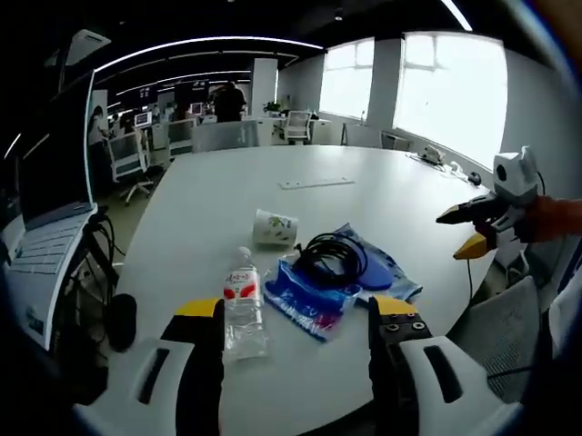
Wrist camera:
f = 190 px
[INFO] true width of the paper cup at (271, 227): 8 centimeters.
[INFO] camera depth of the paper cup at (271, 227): 35 centimeters.
